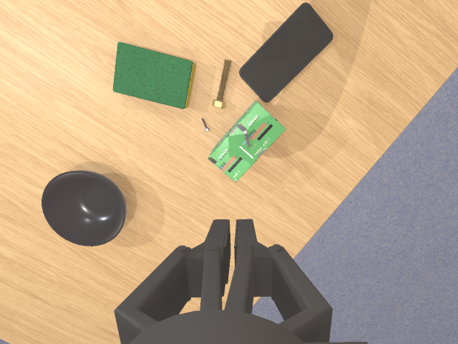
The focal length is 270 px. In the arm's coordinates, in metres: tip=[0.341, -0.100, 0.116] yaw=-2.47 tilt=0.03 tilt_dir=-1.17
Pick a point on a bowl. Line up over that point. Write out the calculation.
Bowl: at (84, 207)
Spot straight below the gripper: (240, 157)
Offset right in the image ≈ -0.283 m
Offset up in the image ≈ -0.108 m
Image right, in the arm's axes = (cos(yaw), sin(yaw)) = (cos(-2.47), sin(-2.47)) = (-0.783, -0.622)
Image up, in the arm's axes = (-sin(yaw), cos(yaw)) = (0.622, -0.783)
Move = offset right × image right + offset up × image up = -0.283 × (-0.783, -0.622) + (-0.108) × (0.622, -0.783) = (0.154, 0.261) m
Target = tip + move = (0.341, -0.100) + (0.154, 0.261) = (0.495, 0.161) m
Distance to move = √(0.154² + 0.261²) = 0.303 m
Lined up already (within 0.02 m)? 0.303 ≥ 0.02, so no
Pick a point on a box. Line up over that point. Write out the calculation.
Box: at (236, 145)
Spot straight below the gripper: (240, 157)
Offset right in the image ≈ -0.005 m
Offset up in the image ≈ 0.016 m
Image right, in the arm's axes = (cos(yaw), sin(yaw)) = (cos(-2.47), sin(-2.47)) = (-0.783, -0.622)
Image up, in the arm's axes = (-sin(yaw), cos(yaw)) = (0.622, -0.783)
Move = offset right × image right + offset up × image up = -0.005 × (-0.783, -0.622) + 0.016 × (0.622, -0.783) = (0.014, -0.009) m
Target = tip + move = (0.341, -0.100) + (0.014, -0.009) = (0.355, -0.109) m
Distance to move = √(0.014² + (-0.009)²) = 0.017 m
Lined up already (within 0.02 m)? 0.017 < 0.02, so yes
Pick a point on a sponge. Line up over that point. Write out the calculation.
Sponge: at (153, 76)
Spot straight below the gripper: (240, 157)
Offset right in the image ≈ -0.127 m
Offset up in the image ≈ 0.110 m
Image right, in the arm's axes = (cos(yaw), sin(yaw)) = (cos(-2.47), sin(-2.47)) = (-0.783, -0.622)
Image up, in the arm's axes = (-sin(yaw), cos(yaw)) = (0.622, -0.783)
Move = offset right × image right + offset up × image up = -0.127 × (-0.783, -0.622) + 0.110 × (0.622, -0.783) = (0.168, -0.007) m
Target = tip + move = (0.341, -0.100) + (0.168, -0.007) = (0.509, -0.107) m
Distance to move = √(0.168² + (-0.007)²) = 0.168 m
Lined up already (within 0.02 m)? 0.168 ≥ 0.02, so no
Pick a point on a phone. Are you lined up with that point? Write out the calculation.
Phone: at (286, 52)
Spot straight below the gripper: (240, 157)
Offset right in the image ≈ 0.071 m
Offset up in the image ≈ 0.143 m
Image right, in the arm's axes = (cos(yaw), sin(yaw)) = (cos(-2.47), sin(-2.47)) = (-0.783, -0.622)
Image up, in the arm's axes = (-sin(yaw), cos(yaw)) = (0.622, -0.783)
Move = offset right × image right + offset up × image up = 0.071 × (-0.783, -0.622) + 0.143 × (0.622, -0.783) = (0.033, -0.156) m
Target = tip + move = (0.341, -0.100) + (0.033, -0.156) = (0.374, -0.256) m
Distance to move = √(0.033² + (-0.156)²) = 0.159 m
Lined up (within 0.02 m)? 0.159 ≥ 0.02, so no
